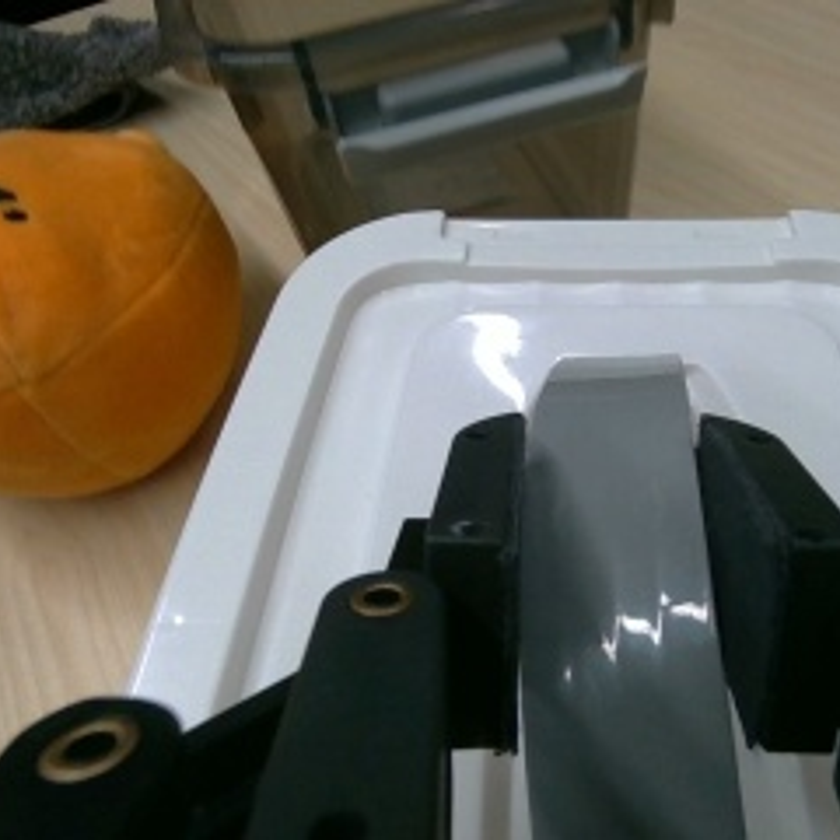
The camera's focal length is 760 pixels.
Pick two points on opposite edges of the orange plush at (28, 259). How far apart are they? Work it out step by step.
Real size ≈ 11.7 cm
Edges: (28, 131), (28, 495)
Size in the image = 495 − 131 = 364 px
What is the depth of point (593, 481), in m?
0.091
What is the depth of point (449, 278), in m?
0.194
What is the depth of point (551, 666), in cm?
7.9
